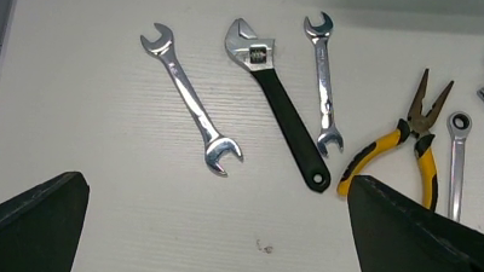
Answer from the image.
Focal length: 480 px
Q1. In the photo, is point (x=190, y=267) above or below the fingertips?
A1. Point (x=190, y=267) appears below the fingertips in the photo.

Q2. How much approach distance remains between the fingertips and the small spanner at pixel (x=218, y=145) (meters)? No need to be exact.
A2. 0.20 m forward.

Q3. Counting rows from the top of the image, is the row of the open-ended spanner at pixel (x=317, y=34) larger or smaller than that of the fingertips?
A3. The row number is smaller for the open-ended spanner at pixel (x=317, y=34).

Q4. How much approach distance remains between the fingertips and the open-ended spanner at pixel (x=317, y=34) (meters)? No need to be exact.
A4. 0.30 m forward.

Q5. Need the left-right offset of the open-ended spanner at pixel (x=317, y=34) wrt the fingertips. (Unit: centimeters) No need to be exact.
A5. Approximately 9 cm to the right.

